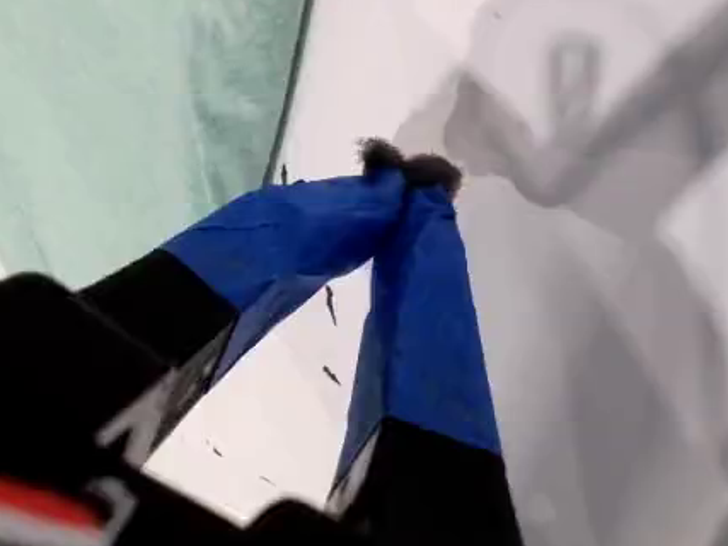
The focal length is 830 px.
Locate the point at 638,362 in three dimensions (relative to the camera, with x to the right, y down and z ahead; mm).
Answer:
(54, 18, 163)

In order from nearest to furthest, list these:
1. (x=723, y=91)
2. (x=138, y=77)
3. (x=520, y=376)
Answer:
(x=723, y=91) → (x=520, y=376) → (x=138, y=77)

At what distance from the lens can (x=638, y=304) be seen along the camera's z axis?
15.9 cm

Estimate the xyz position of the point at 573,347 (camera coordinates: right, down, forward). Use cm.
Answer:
(4.4, 1.5, 17.3)

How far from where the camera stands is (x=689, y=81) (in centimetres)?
13.8

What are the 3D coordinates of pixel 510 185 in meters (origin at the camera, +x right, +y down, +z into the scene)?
(0.030, -0.018, 0.172)

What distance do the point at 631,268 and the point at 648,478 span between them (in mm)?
45

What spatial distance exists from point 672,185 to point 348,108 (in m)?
0.082

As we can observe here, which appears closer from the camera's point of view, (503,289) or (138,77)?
(503,289)

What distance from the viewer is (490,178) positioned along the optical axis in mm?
175

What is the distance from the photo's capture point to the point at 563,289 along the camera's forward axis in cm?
17.1

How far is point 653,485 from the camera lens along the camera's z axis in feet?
0.557

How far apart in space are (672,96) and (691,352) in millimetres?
47

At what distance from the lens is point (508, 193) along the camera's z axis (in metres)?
0.173

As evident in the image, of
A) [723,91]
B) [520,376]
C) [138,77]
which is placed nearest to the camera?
[723,91]

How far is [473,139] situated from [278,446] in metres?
0.134

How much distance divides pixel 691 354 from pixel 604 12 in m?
0.064

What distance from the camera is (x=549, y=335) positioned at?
0.177m

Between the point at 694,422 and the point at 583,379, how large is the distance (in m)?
0.024

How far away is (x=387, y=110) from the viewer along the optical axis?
190 mm

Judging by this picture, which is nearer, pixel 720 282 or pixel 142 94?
pixel 720 282

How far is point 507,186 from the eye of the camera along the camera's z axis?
173 millimetres
